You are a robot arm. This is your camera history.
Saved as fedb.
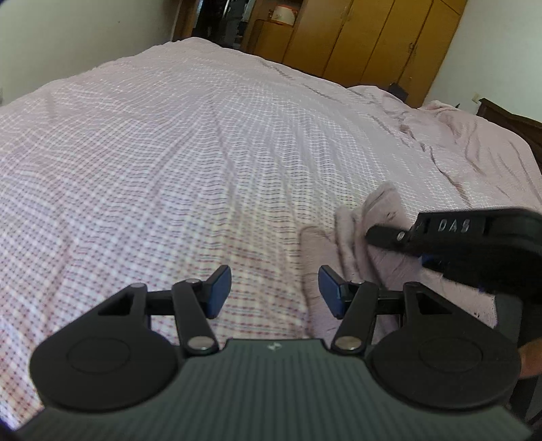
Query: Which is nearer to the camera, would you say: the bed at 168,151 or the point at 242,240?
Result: the point at 242,240
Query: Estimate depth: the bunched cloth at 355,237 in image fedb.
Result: around 26.2 centimeters
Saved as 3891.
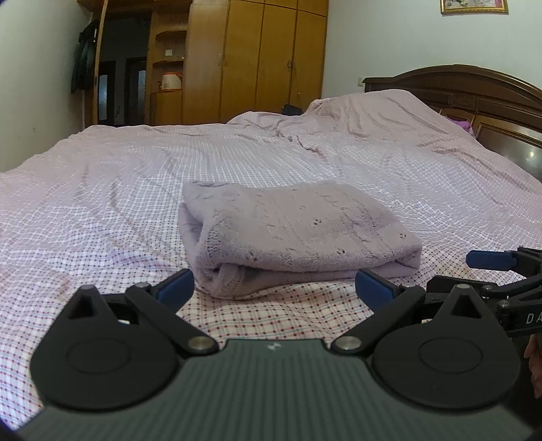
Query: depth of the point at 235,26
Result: around 231.6 centimeters
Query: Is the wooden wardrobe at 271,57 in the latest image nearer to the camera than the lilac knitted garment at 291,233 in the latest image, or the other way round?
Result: the lilac knitted garment
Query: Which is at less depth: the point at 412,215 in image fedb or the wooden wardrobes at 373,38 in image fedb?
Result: the point at 412,215 in image fedb
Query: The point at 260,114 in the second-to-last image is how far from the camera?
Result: around 47.8 centimeters
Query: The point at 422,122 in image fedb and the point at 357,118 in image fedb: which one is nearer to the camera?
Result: the point at 357,118 in image fedb
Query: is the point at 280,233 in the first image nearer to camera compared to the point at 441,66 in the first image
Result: yes
